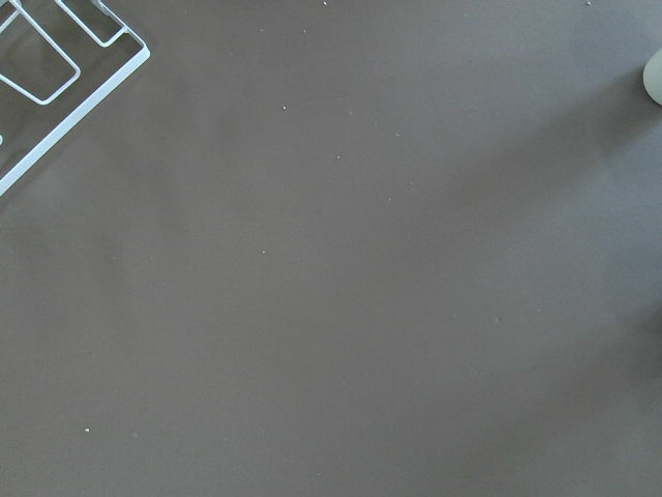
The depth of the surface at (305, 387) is 40.3 centimeters.
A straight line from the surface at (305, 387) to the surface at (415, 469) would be 11.4 centimeters long.
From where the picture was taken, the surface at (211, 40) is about 43.4 centimeters away.
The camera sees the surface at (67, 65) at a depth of 42.0 centimeters.
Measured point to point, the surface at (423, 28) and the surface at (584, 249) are 25.4 centimeters apart.
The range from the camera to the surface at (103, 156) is 41.3 centimeters.
